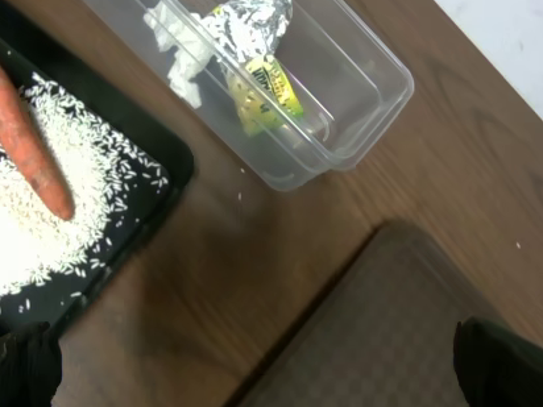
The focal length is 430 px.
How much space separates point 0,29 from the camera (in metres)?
0.32

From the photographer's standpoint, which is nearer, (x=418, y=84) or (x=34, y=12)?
(x=34, y=12)

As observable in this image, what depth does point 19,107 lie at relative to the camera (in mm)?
293

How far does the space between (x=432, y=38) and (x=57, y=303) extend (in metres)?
0.53

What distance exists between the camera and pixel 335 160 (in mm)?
306

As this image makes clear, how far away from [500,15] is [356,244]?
0.38 metres

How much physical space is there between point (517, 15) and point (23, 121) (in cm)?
56.8

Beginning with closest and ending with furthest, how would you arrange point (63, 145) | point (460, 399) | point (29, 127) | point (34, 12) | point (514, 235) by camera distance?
point (29, 127) → point (63, 145) → point (34, 12) → point (460, 399) → point (514, 235)

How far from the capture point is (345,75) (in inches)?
15.56

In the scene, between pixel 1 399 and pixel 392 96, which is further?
pixel 392 96

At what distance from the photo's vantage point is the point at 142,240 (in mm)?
328

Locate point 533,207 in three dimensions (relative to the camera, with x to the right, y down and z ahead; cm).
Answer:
(31.8, 0.5, 53.2)

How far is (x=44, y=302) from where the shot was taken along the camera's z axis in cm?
28.5

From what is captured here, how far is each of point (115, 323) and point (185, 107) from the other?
0.19 metres

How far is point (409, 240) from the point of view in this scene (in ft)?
1.42

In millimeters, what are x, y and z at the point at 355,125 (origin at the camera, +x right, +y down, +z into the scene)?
(76, -72, 396)

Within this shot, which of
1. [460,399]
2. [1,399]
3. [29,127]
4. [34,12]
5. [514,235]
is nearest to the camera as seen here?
[1,399]

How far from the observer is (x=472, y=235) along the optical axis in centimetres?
47.6

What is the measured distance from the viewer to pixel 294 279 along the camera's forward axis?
1.218 ft

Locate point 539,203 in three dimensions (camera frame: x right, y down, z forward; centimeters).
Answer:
(33.1, 0.0, 53.9)

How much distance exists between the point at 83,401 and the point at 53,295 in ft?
0.24

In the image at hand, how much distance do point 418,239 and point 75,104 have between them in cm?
34.1
